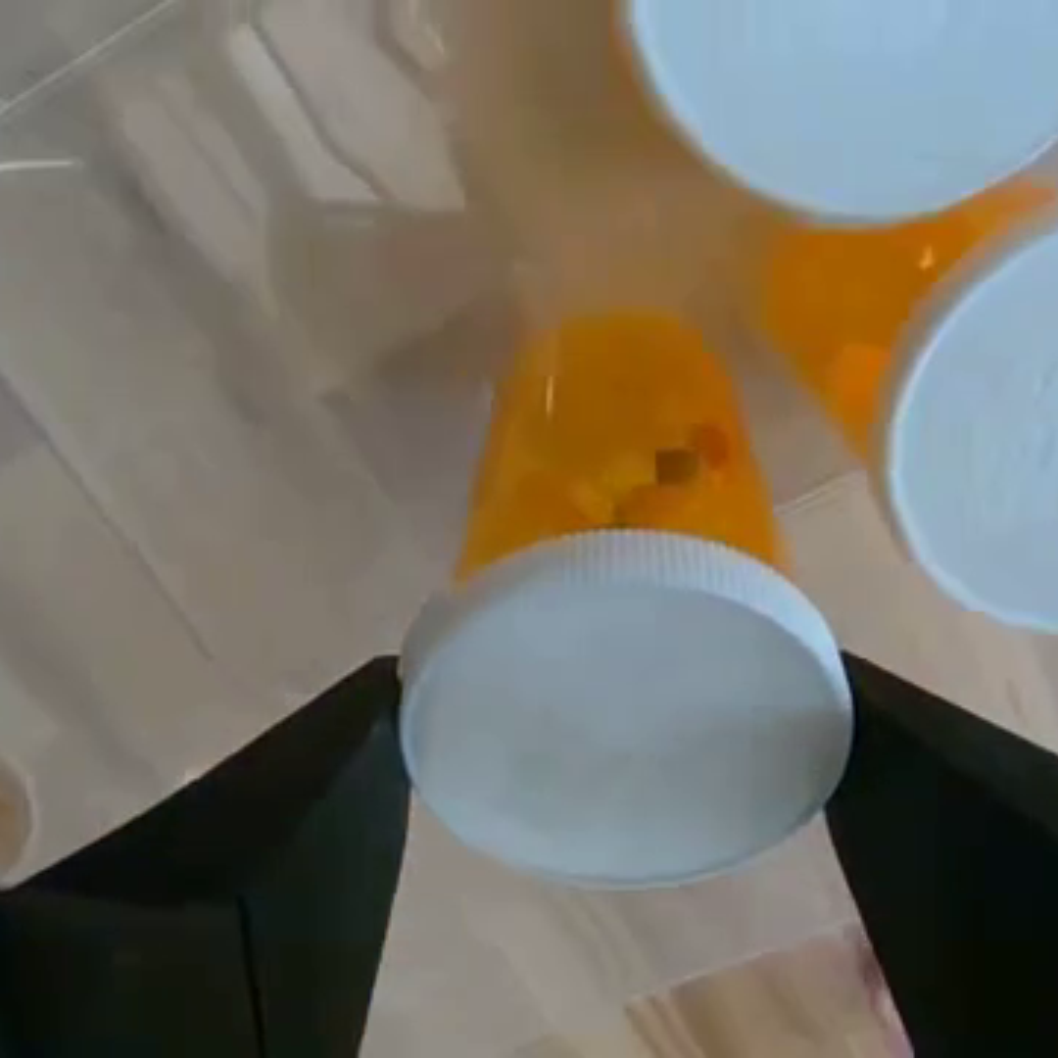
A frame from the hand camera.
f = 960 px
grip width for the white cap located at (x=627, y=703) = 4.1 centimeters
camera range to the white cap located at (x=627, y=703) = 8.6 centimeters
